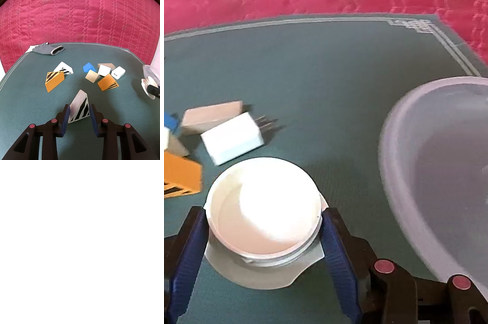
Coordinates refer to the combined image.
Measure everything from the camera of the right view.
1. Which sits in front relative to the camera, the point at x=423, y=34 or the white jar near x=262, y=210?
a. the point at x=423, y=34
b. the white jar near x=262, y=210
b.
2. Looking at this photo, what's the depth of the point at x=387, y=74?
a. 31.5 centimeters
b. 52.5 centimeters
a.
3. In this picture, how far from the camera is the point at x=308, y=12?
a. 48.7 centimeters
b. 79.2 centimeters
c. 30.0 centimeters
a.
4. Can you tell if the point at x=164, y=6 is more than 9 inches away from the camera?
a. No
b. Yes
b.
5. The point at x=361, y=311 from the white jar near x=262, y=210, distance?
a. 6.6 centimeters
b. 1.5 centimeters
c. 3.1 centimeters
a.
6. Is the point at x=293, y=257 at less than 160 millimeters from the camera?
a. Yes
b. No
a.
